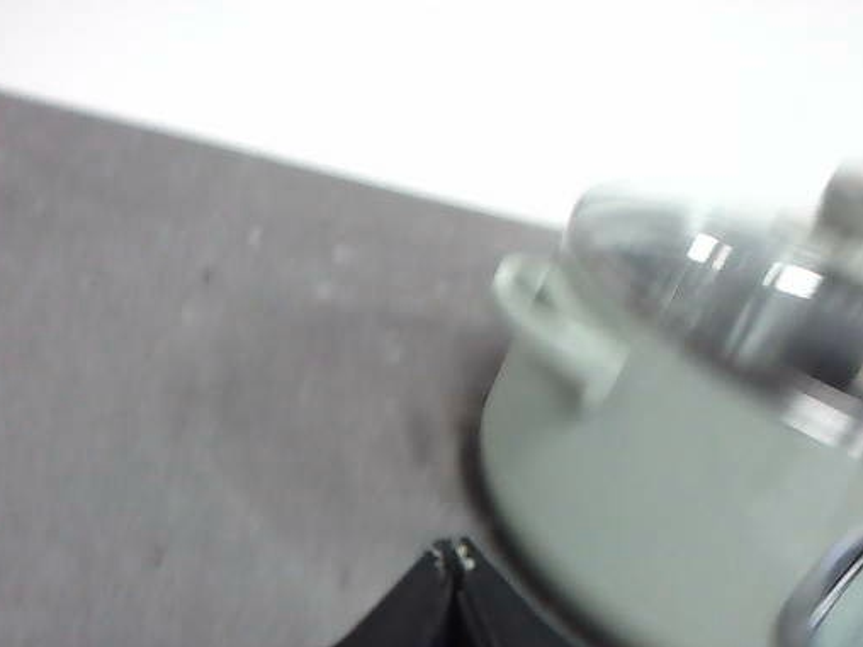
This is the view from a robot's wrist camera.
Input: Do you know how far the fingertips are from the pot @ <697, 511>? Round it. Write 'N/A' for anything that's not in the picture.
Output: Around 7 in, I'd say.
